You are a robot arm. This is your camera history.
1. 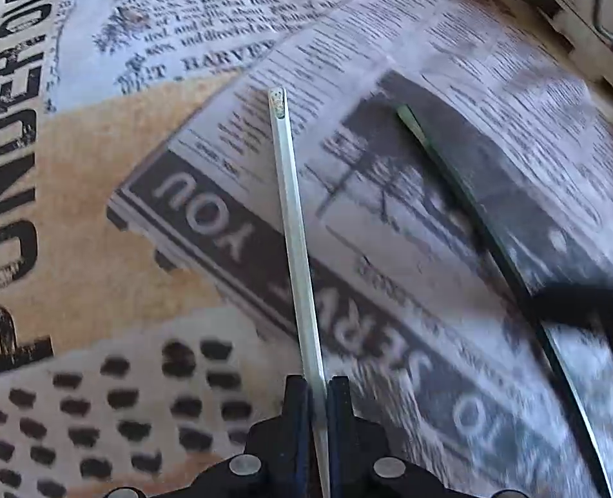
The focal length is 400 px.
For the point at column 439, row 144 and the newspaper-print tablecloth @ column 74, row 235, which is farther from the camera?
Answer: the point at column 439, row 144
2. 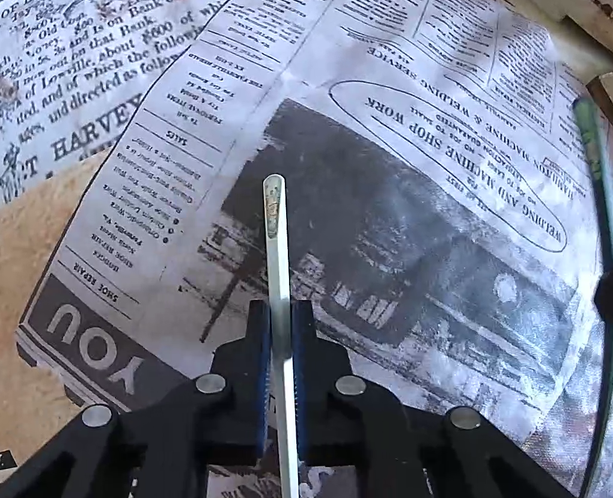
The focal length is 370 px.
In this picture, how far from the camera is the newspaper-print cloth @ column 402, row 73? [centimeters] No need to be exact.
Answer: 15 cm
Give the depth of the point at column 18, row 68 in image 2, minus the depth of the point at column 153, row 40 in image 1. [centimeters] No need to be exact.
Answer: -4 cm
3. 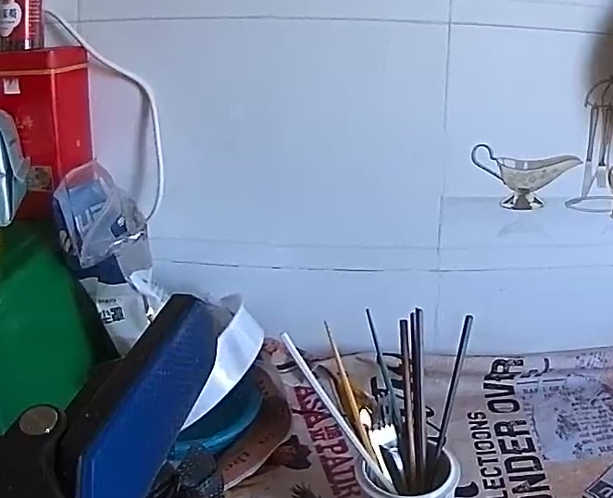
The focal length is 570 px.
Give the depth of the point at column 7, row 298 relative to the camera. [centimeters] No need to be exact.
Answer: 47 cm
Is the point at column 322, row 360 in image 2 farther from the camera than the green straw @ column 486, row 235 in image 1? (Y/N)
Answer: N
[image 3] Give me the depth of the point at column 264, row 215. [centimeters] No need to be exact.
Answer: 67 cm
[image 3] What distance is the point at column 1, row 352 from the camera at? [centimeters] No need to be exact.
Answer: 45 cm
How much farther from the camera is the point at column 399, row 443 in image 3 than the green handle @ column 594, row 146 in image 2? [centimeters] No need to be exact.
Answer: 36 cm
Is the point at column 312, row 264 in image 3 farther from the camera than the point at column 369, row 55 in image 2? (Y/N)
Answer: Y
